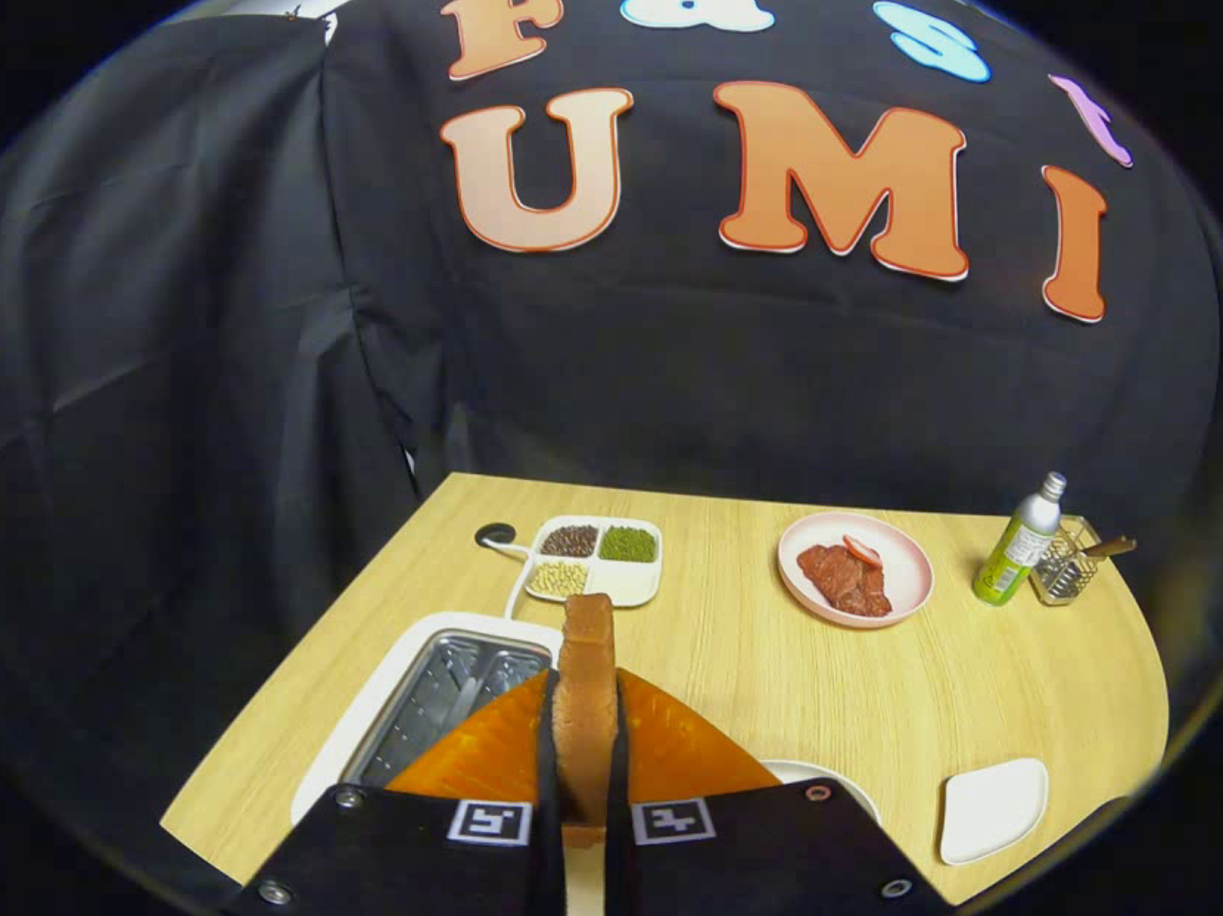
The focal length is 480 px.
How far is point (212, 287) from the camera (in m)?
0.53
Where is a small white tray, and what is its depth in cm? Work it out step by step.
Position in the image: (626, 580)
Edges: (531, 555), (661, 565)
Apparent size = √((661 - 531)² + (565 - 555)²) = 130 px
Physical size ≈ 15.3 cm
Distance = focal length × physical size / apparent size = 480 × 15.3 / 130 = 56.5 cm
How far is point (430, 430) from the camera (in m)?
0.97
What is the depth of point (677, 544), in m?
0.60
